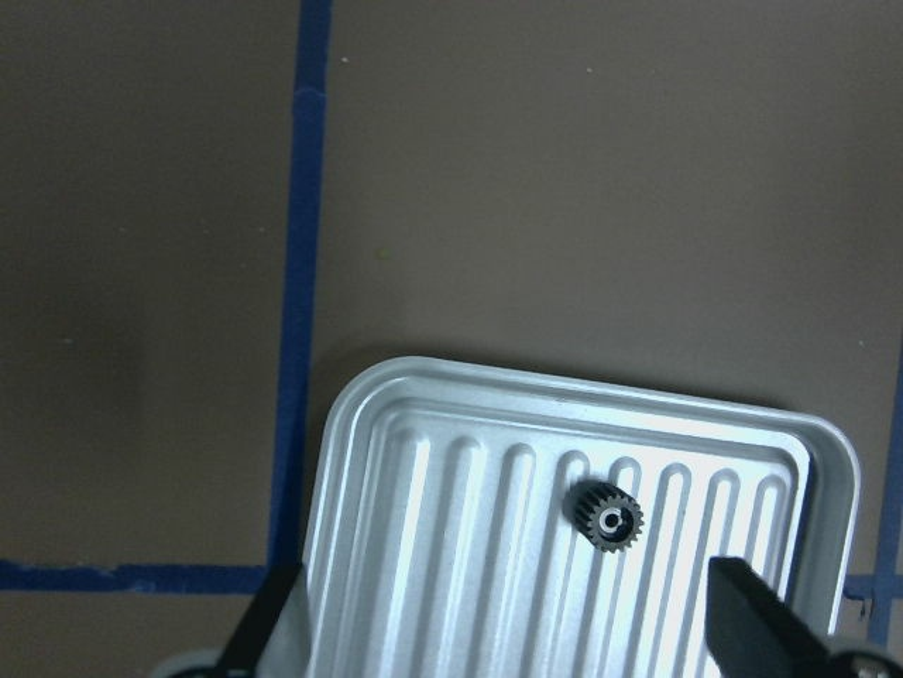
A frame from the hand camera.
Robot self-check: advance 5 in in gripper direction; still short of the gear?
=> no
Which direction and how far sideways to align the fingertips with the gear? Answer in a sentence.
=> My estimate is 1.6 in to the right.
